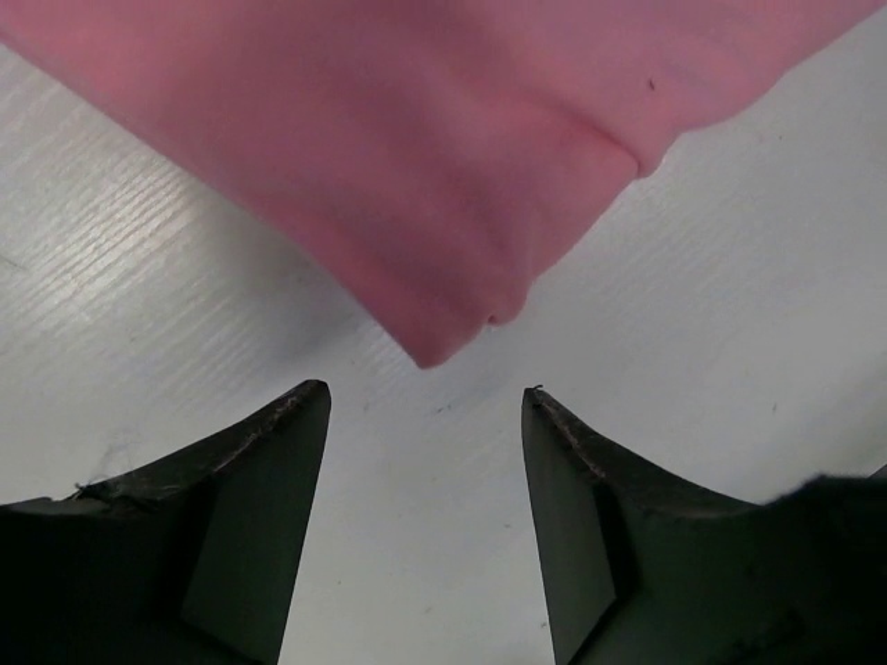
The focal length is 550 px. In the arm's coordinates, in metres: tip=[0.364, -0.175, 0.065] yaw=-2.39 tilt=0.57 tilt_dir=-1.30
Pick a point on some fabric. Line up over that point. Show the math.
Fabric: pixel (435, 144)
Where the gripper would land: (386, 332)
Gap right in the picture: about 0.008 m
Gap up in the picture: about 0.065 m
Picture right, in the arm's axes = (cos(yaw), sin(yaw)) = (cos(-2.39), sin(-2.39)) = (-0.731, -0.683)
Picture up, in the arm's axes = (-sin(yaw), cos(yaw)) = (0.683, -0.731)
Move = gap right * picture right + gap up * picture up = 0.008 * (-0.731, -0.683) + 0.065 * (0.683, -0.731) = (0.039, -0.053) m
Target = tip + move = (0.364, -0.175) + (0.039, -0.053) = (0.403, -0.228) m
Distance to move = sqrt(0.039^2 + (-0.053)^2) = 0.066 m
Already lined up (within 0.02 m)? 0.066 >= 0.02, so no
